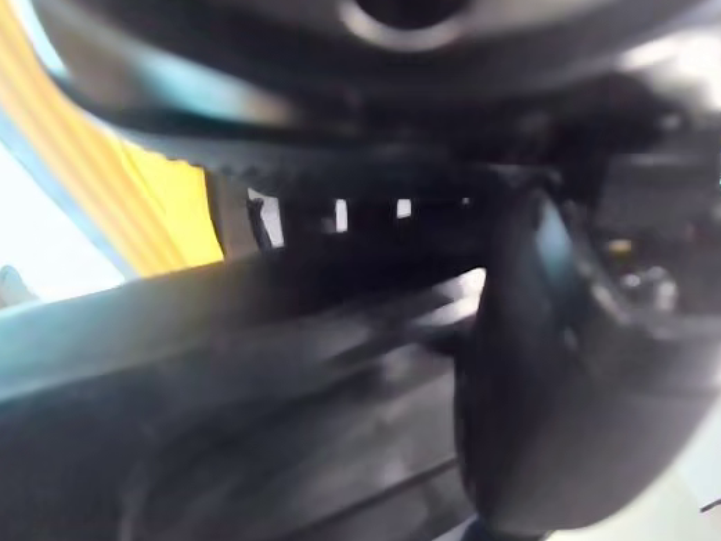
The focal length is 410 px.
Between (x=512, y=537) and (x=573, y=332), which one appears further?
(x=512, y=537)

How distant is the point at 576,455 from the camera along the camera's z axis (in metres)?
0.056

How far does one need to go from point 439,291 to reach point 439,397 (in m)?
0.025

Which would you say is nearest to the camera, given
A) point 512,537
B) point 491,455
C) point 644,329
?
point 644,329

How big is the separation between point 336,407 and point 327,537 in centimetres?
3.4

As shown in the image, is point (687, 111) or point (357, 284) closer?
point (687, 111)

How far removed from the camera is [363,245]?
0.265 feet

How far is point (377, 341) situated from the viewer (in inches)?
2.93

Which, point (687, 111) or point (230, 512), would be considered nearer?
point (687, 111)

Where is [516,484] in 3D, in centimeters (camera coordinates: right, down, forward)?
(2.6, 3.6, 6.6)

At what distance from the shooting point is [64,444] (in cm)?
6.7

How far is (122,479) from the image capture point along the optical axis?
7.1cm

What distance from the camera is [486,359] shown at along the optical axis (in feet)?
0.215

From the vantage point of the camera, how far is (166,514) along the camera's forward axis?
0.249ft

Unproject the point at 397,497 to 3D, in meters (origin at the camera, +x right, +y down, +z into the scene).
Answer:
(0.009, 0.052, 0.092)

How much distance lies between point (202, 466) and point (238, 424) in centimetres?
1.0

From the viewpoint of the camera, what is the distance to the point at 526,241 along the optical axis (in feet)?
0.178

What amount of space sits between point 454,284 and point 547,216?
27 millimetres

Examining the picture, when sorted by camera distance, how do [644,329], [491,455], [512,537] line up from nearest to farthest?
[644,329]
[491,455]
[512,537]

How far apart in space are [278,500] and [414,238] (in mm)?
58

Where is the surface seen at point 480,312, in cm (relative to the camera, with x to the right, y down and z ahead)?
(2.1, 0.7, 6.9)

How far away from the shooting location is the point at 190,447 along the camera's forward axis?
0.073 metres

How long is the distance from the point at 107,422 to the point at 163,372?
0.011 meters
